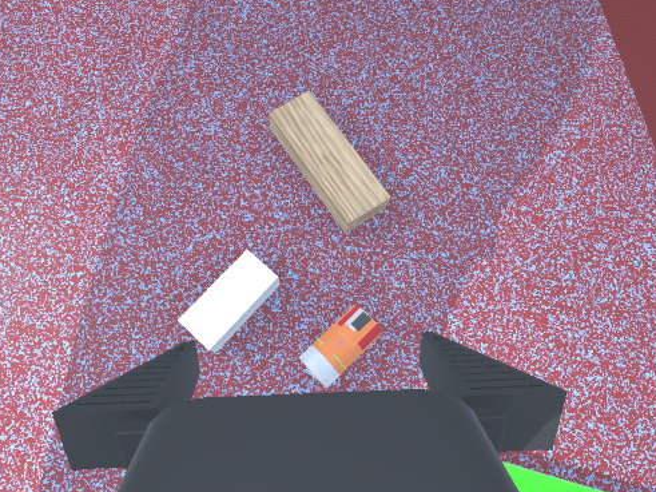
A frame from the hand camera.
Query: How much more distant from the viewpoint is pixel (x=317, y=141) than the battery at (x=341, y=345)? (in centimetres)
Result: 4.6
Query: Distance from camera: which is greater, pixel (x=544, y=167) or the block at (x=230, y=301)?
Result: pixel (x=544, y=167)
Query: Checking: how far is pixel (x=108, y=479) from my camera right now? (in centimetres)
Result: 23.3
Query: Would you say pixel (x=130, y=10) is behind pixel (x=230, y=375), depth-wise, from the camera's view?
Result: yes
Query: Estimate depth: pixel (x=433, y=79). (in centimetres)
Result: 33.7
